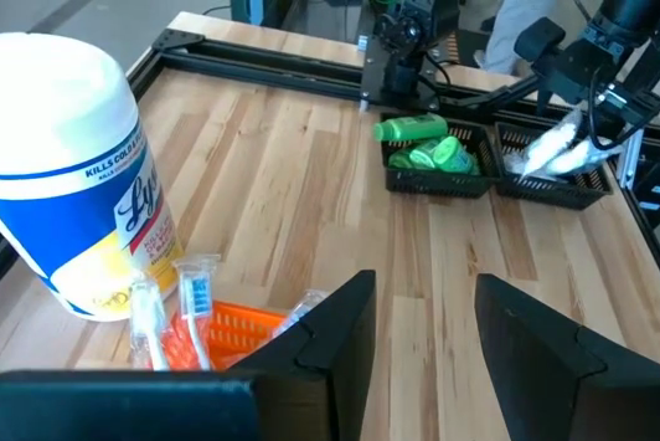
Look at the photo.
sensor-to-green bottle at (408,128) distance - 50.0 centimeters
